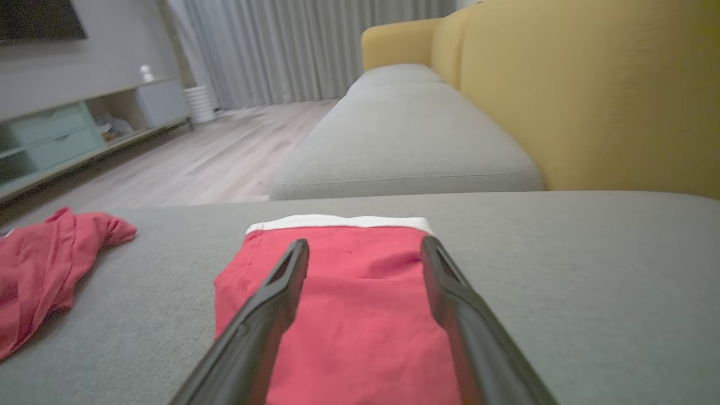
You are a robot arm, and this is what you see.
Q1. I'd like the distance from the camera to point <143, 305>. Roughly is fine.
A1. 25 cm

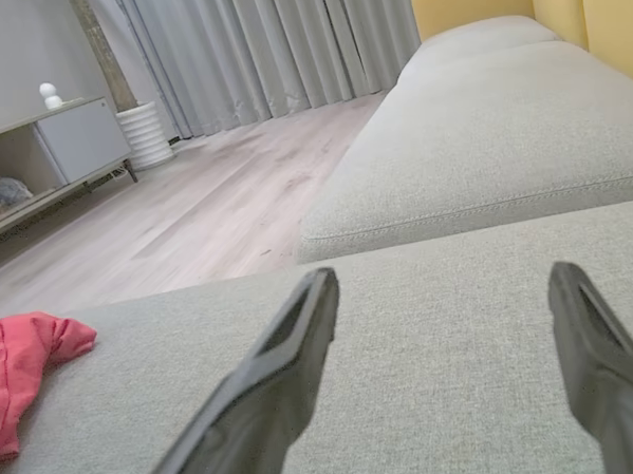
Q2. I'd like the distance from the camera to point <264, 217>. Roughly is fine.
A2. 193 cm

